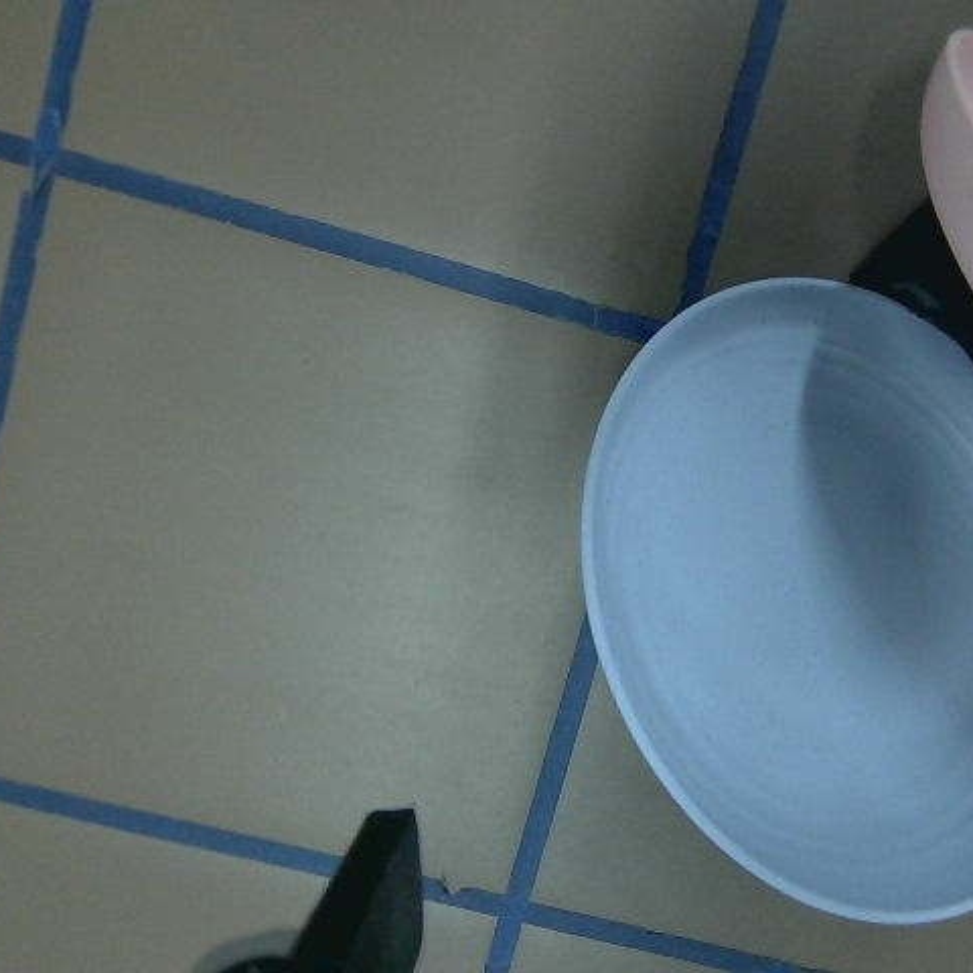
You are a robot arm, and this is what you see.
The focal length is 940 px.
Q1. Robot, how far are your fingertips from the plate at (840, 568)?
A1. That's about 191 millimetres.

